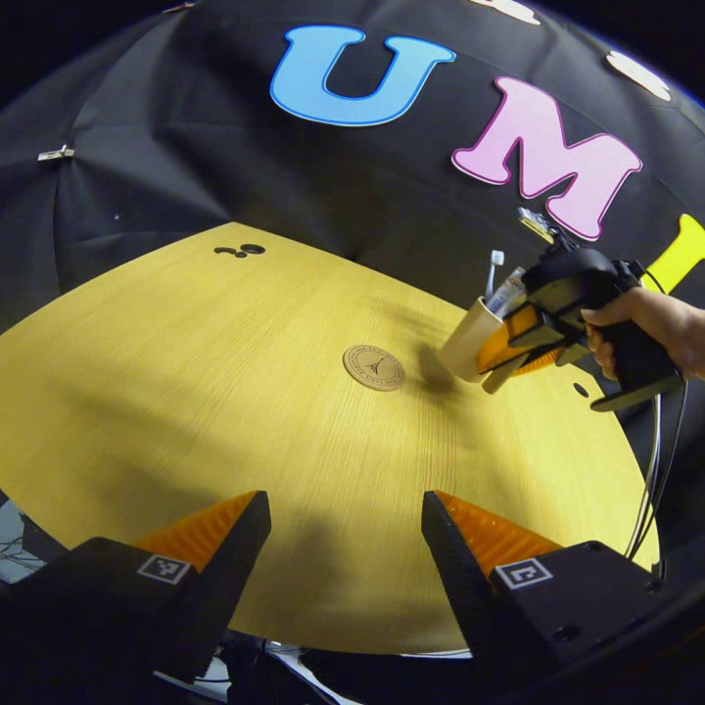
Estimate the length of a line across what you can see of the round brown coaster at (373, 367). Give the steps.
Actual span ~ 9.3 cm
Edge pixels: (344, 352), (402, 382)
Span in the image = sqrt((402 - 344)**2 + (382 - 352)**2) = 65 px
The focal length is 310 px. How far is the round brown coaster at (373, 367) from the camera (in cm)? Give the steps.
Depth = focal length * actual span / span in the image = 310 * 9.3 / 65 = 44.4 cm
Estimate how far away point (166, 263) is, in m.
0.448
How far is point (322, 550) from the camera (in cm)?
20.7
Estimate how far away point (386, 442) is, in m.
0.331
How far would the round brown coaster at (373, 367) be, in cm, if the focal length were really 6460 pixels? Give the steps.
Depth = focal length * actual span / span in the image = 6460 * 9.3 / 65 = 924.3 cm
